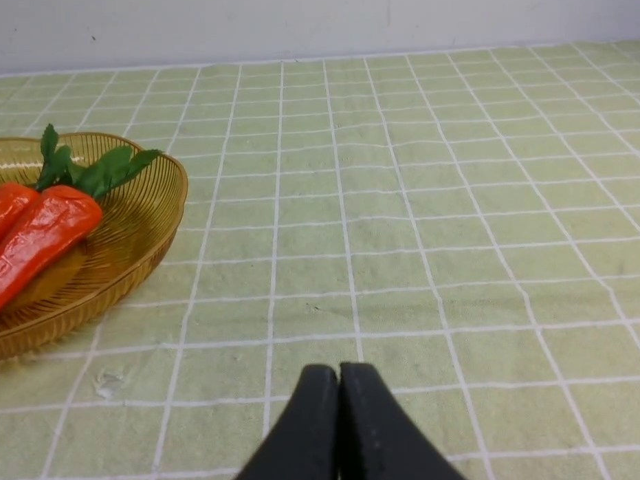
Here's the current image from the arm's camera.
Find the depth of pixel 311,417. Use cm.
9.3
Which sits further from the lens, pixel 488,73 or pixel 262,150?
pixel 488,73
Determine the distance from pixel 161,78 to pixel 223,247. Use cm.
37.7
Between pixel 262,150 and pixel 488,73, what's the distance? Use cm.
28.5
